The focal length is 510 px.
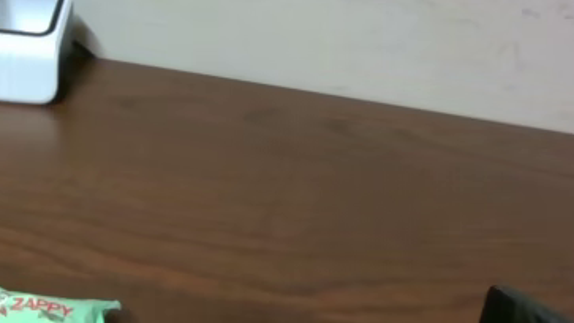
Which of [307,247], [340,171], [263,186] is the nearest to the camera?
[307,247]

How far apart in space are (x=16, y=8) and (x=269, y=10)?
26.6cm

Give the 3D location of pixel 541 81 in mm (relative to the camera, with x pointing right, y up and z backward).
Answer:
(287, 92, -628)

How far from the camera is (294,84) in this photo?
616mm

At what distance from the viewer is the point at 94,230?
1.122ft

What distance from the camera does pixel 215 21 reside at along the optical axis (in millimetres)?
574

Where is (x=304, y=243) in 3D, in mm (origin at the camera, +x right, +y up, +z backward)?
(11, -59, -379)

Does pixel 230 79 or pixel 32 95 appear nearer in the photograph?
pixel 32 95

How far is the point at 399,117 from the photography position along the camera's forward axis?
0.601 metres

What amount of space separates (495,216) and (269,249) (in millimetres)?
213

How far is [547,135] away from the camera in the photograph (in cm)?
63.8

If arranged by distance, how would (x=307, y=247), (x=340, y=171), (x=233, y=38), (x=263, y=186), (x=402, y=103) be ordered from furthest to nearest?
1. (x=402, y=103)
2. (x=233, y=38)
3. (x=340, y=171)
4. (x=263, y=186)
5. (x=307, y=247)

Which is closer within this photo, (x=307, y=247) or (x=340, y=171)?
(x=307, y=247)

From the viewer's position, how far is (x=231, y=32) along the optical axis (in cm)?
58.1

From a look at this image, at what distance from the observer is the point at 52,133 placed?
1.419ft

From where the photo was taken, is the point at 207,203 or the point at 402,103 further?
the point at 402,103

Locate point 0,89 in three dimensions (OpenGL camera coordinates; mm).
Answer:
(-269, 68, -449)

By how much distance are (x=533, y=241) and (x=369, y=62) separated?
26.3cm

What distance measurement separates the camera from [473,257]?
407 millimetres

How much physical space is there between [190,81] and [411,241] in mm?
307

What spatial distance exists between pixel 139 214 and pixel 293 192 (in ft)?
0.426

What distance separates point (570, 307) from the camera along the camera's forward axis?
1.248 feet

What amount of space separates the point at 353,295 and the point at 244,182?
0.444 feet
